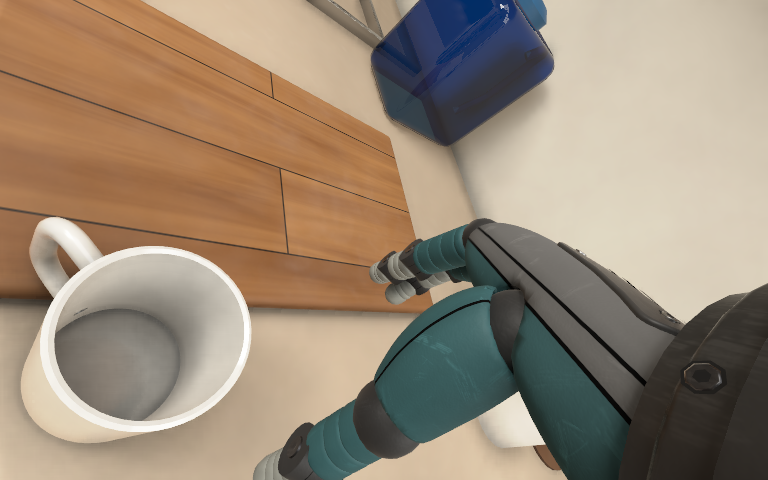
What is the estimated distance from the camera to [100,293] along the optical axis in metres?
0.20

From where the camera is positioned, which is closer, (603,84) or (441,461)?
(441,461)

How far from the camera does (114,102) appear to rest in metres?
0.28

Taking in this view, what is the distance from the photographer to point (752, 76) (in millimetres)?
495

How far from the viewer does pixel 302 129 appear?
1.422 ft

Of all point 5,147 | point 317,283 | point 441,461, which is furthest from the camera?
point 441,461

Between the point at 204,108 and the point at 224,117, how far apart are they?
1.9cm

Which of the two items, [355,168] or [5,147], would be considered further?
[355,168]

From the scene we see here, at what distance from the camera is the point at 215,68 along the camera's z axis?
373 mm

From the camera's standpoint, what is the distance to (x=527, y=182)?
69.2cm

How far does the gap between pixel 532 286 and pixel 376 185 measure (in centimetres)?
43.4

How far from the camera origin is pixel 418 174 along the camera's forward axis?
64.6 centimetres

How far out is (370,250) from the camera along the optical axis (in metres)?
0.43

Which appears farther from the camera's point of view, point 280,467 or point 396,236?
point 396,236

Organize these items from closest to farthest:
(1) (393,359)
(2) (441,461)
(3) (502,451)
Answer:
(1) (393,359) < (2) (441,461) < (3) (502,451)

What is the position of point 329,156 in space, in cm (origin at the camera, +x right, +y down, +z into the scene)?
(-6.8, -10.5, 44.9)

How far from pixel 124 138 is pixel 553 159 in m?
0.65

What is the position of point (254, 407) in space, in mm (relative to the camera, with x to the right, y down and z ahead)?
(-100, 129, 276)

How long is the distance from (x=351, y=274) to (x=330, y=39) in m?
0.46

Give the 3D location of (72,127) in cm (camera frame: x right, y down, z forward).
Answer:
(-21.8, -7.9, 25.1)

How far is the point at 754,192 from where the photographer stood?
1.580ft

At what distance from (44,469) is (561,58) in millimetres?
845

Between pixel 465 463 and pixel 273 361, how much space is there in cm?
27.0
